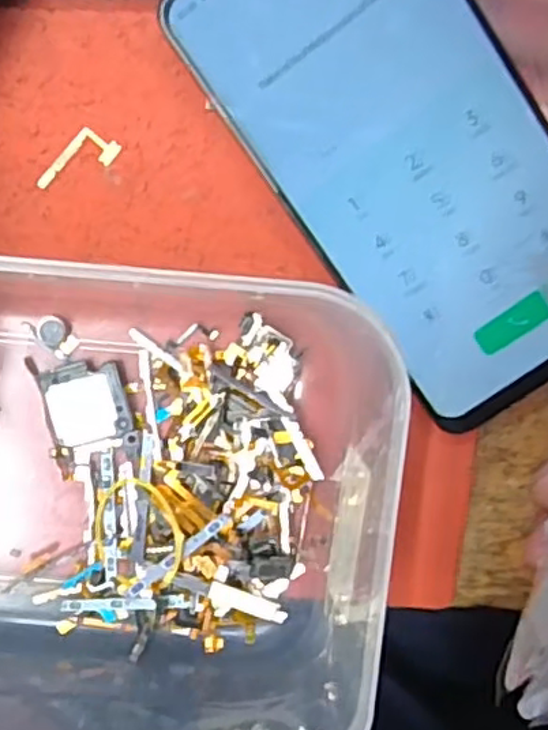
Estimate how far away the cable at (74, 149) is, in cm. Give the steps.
Edges: (92, 128), (40, 190)
True size ≈ 2.4 cm
Size in the image = √((92 − 40)² + (190 − 128)²) = 81 px
Focal length ≈ 770 px
Depth = focal length × true size / size in the image = 770 × 2.4 / 81 = 22.8 cm
